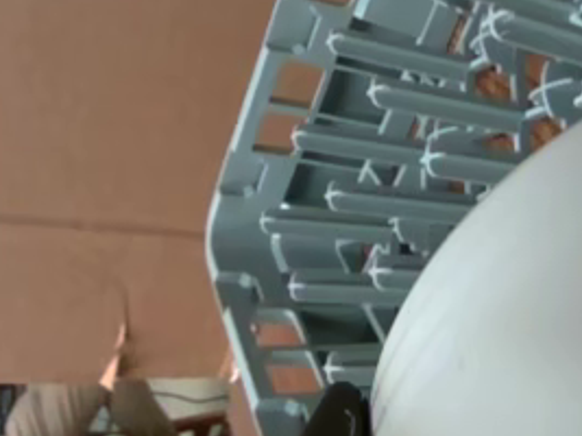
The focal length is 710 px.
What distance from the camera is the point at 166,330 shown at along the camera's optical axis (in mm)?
592

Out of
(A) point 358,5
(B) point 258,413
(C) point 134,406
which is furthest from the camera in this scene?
(C) point 134,406

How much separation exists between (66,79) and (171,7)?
7.9 cm

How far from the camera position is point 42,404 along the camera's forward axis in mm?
1864

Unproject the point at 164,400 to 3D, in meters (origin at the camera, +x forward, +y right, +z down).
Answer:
(2.237, -0.371, 0.545)

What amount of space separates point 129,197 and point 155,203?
1.9 centimetres

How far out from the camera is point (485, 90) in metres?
0.352

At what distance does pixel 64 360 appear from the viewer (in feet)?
1.894

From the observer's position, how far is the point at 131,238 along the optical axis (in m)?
0.537

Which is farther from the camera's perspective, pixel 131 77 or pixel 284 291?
pixel 131 77

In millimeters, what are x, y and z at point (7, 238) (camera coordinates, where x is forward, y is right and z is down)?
(507, -189, 13)

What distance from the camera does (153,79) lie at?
47.3cm

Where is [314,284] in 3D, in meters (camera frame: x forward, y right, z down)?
(0.401, 0.015, 0.037)

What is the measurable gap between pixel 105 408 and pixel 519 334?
1984 mm

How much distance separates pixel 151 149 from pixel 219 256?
0.372ft

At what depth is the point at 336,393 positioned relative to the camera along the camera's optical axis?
92 mm

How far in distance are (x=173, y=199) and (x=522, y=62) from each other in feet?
0.961

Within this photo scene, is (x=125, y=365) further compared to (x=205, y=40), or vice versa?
(x=125, y=365)

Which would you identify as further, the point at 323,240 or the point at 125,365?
the point at 125,365

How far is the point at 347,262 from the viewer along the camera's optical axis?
416 millimetres

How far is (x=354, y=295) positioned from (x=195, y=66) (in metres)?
0.193

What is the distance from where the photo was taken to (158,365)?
61.1 centimetres

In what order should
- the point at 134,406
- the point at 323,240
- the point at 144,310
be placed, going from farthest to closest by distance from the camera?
the point at 134,406, the point at 144,310, the point at 323,240
